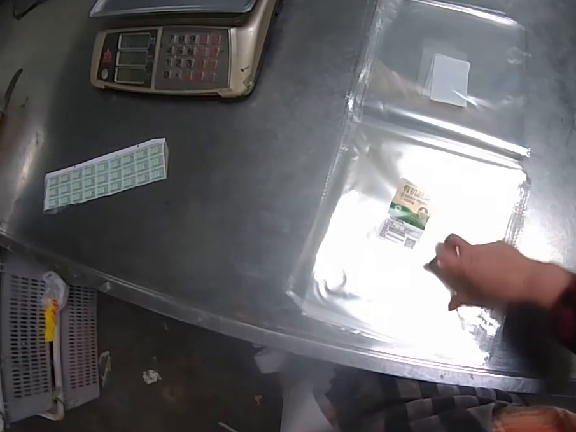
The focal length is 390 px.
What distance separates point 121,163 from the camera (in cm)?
60.9

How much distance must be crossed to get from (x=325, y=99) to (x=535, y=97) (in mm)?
332

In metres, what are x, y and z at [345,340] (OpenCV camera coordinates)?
(0.069, 0.156, 0.471)

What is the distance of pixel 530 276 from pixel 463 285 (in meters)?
0.085

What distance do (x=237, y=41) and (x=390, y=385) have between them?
517 mm

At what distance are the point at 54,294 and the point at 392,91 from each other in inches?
46.68

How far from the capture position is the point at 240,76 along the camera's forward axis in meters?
0.555

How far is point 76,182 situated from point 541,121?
77.1cm

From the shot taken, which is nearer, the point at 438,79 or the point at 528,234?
the point at 528,234

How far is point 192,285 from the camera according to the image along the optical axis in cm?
54.5

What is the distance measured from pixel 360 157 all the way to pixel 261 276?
0.212 metres

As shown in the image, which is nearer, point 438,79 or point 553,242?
point 553,242

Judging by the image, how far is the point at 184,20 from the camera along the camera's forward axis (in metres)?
0.553

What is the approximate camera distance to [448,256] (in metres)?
0.426

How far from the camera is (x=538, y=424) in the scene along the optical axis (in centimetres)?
19.6

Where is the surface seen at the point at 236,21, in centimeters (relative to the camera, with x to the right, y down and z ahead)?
(-8.5, -28.9, 53.2)

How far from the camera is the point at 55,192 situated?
0.618 metres

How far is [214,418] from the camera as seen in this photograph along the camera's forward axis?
119.1 centimetres

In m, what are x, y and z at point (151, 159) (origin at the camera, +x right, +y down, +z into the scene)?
(-0.219, -0.089, 0.594)

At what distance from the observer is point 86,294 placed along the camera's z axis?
1.349m
